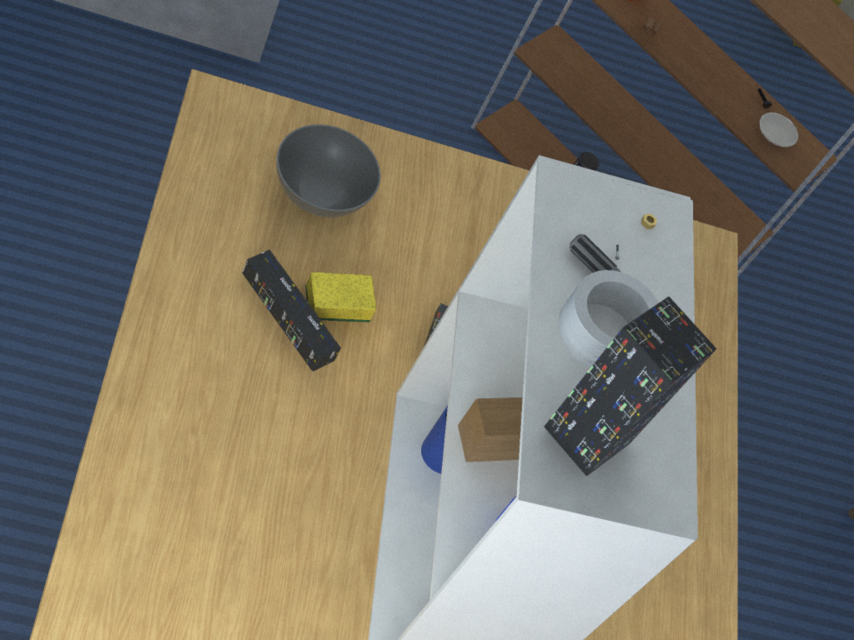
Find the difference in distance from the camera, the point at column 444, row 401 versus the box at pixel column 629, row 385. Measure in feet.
It's 2.7 feet deeper.
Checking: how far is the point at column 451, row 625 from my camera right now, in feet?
6.0 feet, roughly.
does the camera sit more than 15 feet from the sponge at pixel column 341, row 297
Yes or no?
No.
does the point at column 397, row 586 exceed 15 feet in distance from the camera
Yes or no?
No.
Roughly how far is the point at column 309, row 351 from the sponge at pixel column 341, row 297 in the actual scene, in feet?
Straight line: 0.4 feet.
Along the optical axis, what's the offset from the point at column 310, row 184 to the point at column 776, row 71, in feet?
The point at column 776, row 71 is 5.6 feet farther back.
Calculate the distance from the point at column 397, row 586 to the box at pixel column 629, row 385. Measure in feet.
Looks like 2.5 feet.
